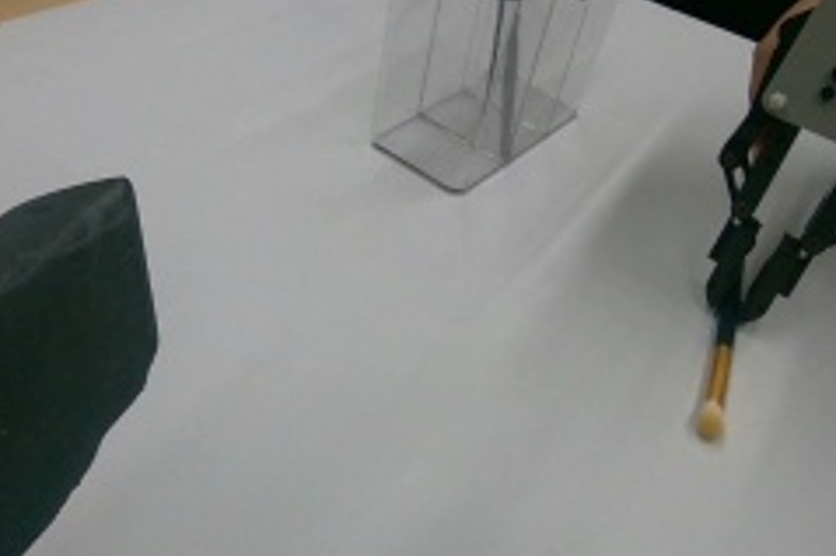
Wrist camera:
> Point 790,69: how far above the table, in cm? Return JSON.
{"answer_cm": 11.6}
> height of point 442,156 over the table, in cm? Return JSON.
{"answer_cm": 1.5}
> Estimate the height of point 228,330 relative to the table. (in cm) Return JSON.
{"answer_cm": 0.0}
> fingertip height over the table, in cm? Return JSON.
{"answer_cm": 15.8}
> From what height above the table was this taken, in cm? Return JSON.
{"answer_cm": 22.2}
